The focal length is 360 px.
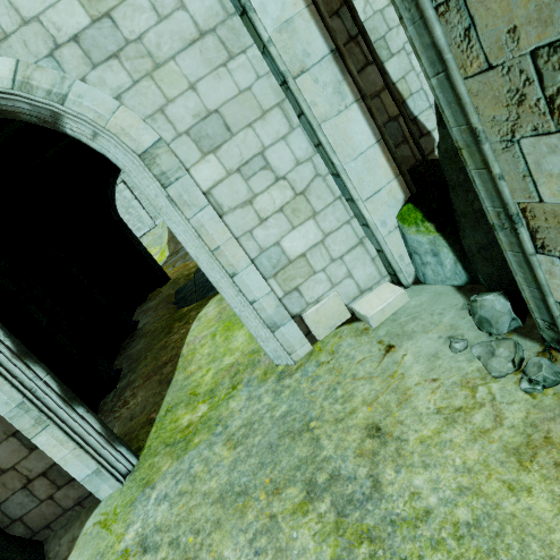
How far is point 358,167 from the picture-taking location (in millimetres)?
4281

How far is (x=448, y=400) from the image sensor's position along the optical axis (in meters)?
3.16

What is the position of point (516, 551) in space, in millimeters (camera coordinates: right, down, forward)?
(1319, 1520, 2133)

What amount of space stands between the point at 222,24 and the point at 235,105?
82 cm

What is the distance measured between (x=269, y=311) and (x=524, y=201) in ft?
10.0

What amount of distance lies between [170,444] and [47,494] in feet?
5.48

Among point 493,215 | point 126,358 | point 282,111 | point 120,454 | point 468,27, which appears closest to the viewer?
point 468,27

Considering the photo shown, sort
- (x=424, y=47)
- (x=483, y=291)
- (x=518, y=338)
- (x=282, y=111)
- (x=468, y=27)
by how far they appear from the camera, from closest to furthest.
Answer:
(x=468, y=27) < (x=424, y=47) < (x=518, y=338) < (x=483, y=291) < (x=282, y=111)

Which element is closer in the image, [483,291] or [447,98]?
[447,98]

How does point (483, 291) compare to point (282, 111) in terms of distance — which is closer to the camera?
point (483, 291)

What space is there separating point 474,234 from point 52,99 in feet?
14.3

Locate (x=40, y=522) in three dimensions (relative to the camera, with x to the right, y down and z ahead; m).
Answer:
(-3.20, 3.22, 4.71)

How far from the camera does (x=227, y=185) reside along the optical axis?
168 inches

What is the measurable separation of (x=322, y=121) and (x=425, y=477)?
3.52 meters

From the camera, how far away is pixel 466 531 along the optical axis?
234cm

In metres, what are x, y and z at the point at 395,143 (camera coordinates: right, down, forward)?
(1.67, -2.01, 5.39)

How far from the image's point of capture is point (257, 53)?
402cm

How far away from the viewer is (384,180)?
14.4 feet

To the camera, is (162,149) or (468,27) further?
(162,149)

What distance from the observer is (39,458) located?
4501mm

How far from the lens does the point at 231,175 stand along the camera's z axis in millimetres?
4262

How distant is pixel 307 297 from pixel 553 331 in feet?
8.63

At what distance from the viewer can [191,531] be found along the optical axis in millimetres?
3526
